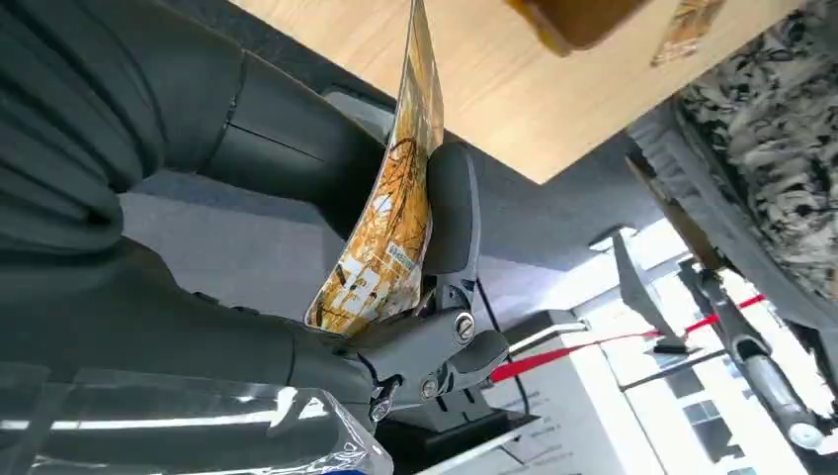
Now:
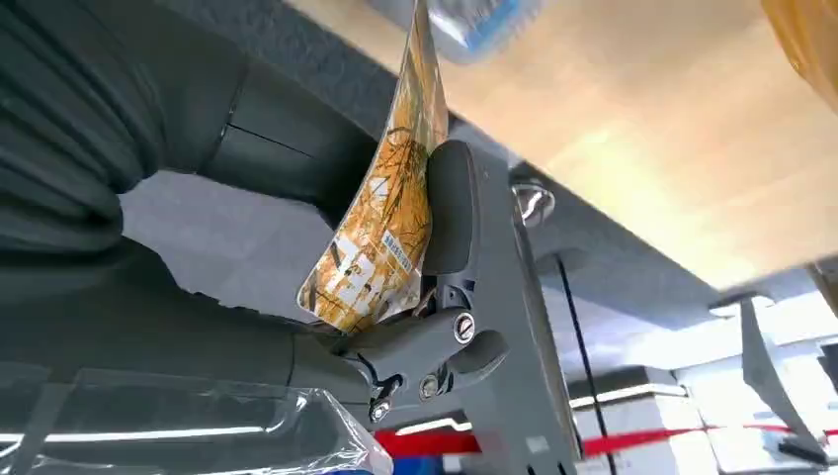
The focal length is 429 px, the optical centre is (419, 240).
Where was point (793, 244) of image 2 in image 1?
[578, 129]
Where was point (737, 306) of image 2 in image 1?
[610, 239]
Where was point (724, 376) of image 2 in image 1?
[612, 304]
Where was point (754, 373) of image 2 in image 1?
[630, 294]
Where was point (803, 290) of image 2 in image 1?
[656, 217]
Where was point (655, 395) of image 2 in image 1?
[560, 333]
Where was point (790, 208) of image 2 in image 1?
[559, 91]
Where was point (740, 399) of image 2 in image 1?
[626, 321]
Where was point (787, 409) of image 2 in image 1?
[656, 317]
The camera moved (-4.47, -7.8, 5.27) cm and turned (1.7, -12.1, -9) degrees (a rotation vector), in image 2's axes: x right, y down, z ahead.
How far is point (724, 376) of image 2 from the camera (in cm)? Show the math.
Match in image 1: (612, 304)
Lens distortion: small
With the camera's turn undone = (612, 304) rotated by (-1.7, 12.1, 9) degrees = (720, 367)
Disparity in y = 367 − 376 = -9 px, too small to triangulate
Estimated depth ≈ 454.9 cm
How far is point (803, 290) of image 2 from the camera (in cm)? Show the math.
Match in image 1: (656, 217)
Lens distortion: small
With the camera's turn undone = (656, 217) rotated by (-1.7, 12.1, 9) degrees = (792, 278)
Disparity in y = 278 − 290 = -12 px
Pixels from centre = 278 − 240 = 38 px
Depth = (focal length × move down − pixels from centre × move ahead) / disparity = (429 × (-7.8) − 38 × 5.27) / (-12) = (-3346.2 − 200.26) / (-12) = -3546.46 / (-12) = 295.5 cm
